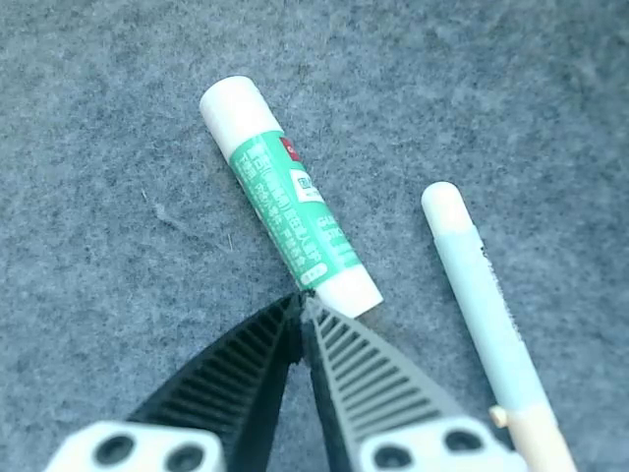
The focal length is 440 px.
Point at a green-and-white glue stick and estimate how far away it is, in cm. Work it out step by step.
Pixel: (321, 261)
Opposite edges: (260, 215), (312, 184)
Span in the image = √((312 - 260)² + (215 - 184)²) = 61 px
True span ≈ 1.9 cm
Depth = focal length × true span / span in the image = 440 × 1.9 / 61 = 13.7 cm
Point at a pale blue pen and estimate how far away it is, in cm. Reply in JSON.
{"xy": [523, 410], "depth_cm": 12.0}
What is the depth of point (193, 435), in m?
0.074
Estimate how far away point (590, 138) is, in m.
0.129
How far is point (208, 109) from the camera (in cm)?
14.4
